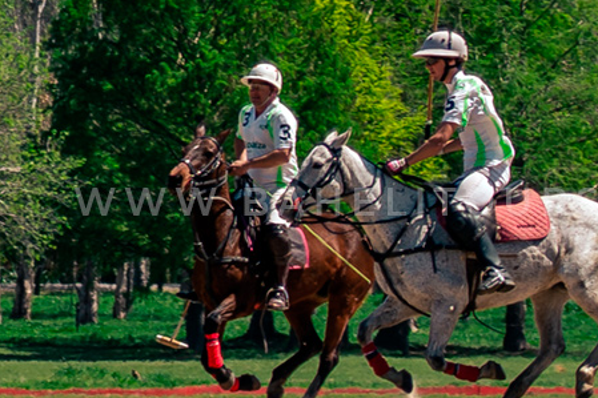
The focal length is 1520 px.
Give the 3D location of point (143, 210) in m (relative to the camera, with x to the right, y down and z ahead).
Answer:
(-4.07, 0.31, 40.24)

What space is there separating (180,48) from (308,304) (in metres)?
24.0

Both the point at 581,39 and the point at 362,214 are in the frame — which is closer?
the point at 362,214

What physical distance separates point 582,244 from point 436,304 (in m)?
1.91

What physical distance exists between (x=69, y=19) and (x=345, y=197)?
2725cm

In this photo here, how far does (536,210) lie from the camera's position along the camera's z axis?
15.8m

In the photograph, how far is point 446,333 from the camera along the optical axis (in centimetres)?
1517

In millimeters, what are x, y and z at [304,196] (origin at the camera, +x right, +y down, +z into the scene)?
(53, -26, 15023)

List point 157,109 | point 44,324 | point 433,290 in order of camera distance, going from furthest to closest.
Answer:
1. point 44,324
2. point 157,109
3. point 433,290

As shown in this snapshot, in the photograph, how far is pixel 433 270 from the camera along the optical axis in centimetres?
1515

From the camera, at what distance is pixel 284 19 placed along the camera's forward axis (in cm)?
4016

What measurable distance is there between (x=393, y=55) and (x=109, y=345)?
42.3 feet

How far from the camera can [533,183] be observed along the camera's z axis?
4256 centimetres

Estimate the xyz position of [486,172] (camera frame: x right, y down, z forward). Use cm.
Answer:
(190, -27, 1535)

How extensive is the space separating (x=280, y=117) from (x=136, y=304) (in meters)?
53.6

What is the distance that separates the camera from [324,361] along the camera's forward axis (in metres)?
16.0

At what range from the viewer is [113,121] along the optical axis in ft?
133

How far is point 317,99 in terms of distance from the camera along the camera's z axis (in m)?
39.0

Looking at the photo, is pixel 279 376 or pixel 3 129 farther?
pixel 3 129

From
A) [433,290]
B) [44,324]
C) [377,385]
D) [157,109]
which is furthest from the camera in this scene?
[44,324]

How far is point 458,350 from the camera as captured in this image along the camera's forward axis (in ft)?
152

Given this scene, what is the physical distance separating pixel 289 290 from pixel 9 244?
25.6 m

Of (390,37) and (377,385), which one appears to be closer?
(377,385)
